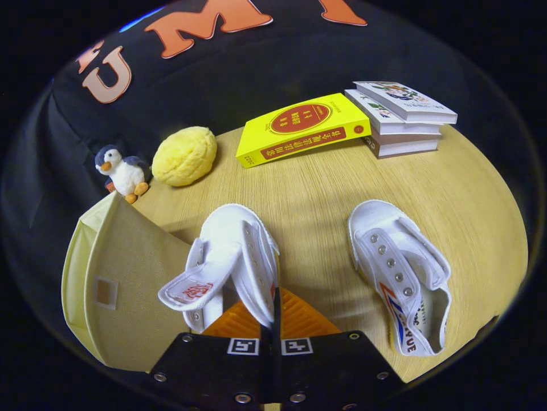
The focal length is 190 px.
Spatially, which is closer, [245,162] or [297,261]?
[297,261]

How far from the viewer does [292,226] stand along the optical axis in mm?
267

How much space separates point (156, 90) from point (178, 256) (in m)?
0.65

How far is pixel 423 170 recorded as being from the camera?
245mm

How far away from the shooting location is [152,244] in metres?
0.20

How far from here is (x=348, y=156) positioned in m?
0.32

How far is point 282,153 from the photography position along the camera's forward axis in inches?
13.58

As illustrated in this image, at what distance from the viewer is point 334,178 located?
298 mm

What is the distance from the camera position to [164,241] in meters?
0.22

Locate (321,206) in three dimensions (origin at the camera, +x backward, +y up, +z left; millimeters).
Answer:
(-272, -2, -71)

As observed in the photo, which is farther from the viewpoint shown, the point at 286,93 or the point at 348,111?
the point at 286,93

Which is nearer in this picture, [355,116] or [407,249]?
[407,249]

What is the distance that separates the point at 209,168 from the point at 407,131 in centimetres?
42.0

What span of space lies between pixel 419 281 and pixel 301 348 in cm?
12.1

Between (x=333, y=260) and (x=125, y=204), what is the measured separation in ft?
0.88

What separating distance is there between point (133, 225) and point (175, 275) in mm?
100

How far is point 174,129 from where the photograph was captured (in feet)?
1.98

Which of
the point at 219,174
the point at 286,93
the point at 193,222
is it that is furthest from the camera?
the point at 286,93

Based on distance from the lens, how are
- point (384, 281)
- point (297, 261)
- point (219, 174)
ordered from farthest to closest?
1. point (219, 174)
2. point (297, 261)
3. point (384, 281)

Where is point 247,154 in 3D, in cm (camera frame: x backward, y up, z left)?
(-35.0, 11.3, 5.0)

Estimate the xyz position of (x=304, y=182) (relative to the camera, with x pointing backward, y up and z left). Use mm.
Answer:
(-312, 44, -53)

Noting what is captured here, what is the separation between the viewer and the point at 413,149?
0.883ft

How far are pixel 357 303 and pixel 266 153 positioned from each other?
319mm
